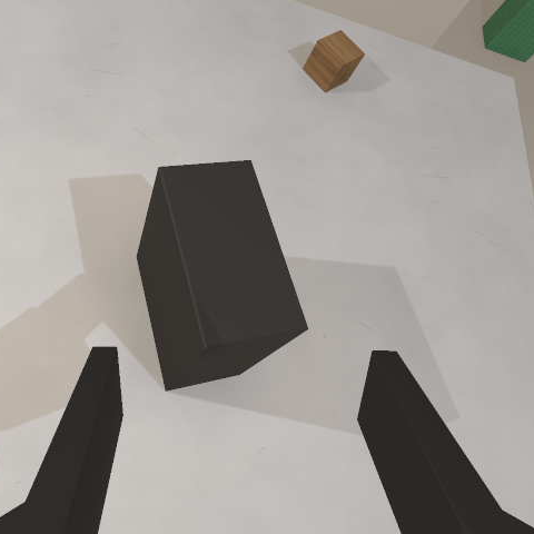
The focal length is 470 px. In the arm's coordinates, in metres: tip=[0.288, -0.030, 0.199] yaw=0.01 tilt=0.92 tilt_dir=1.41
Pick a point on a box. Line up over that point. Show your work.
Box: pixel (214, 274)
Where the gripper would land, going straight down: (158, 434)
Error right in the picture: about 0.006 m
Error up in the picture: about 0.052 m
Picture right, in the arm's axes = (cos(yaw), sin(yaw)) = (cos(0.01), sin(0.01)) = (1.000, 0.010)
Picture up, in the arm's axes = (-sin(yaw), cos(yaw)) = (-0.010, 1.000)
Move = error right * picture right + error up * picture up = 0.006 * (1.000, 0.010) + 0.052 * (-0.010, 1.000) = (0.005, 0.052) m
New position = tip + move = (0.288, -0.030) + (0.005, 0.052) = (0.293, 0.022) m
Length of the move = sqrt(0.005^2 + 0.052^2) = 0.052 m
Lined up already (within 0.02 m)? 0.052 >= 0.02, so no
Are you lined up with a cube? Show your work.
Cube: pixel (333, 60)
Where the gripper would land, going straight down: (158, 434)
Error right in the picture: about 0.114 m
Error up in the picture: about 0.271 m
Picture right, in the arm's axes = (cos(yaw), sin(yaw)) = (cos(0.01), sin(0.01)) = (1.000, 0.010)
Picture up, in the arm's axes = (-sin(yaw), cos(yaw)) = (-0.010, 1.000)
Move = error right * picture right + error up * picture up = 0.114 * (1.000, 0.010) + 0.271 * (-0.010, 1.000) = (0.111, 0.272) m
New position = tip + move = (0.288, -0.030) + (0.111, 0.272) = (0.399, 0.242) m
Length of the move = sqrt(0.111^2 + 0.272^2) = 0.294 m
Lined up (within 0.02 m)? 0.294 >= 0.02, so no
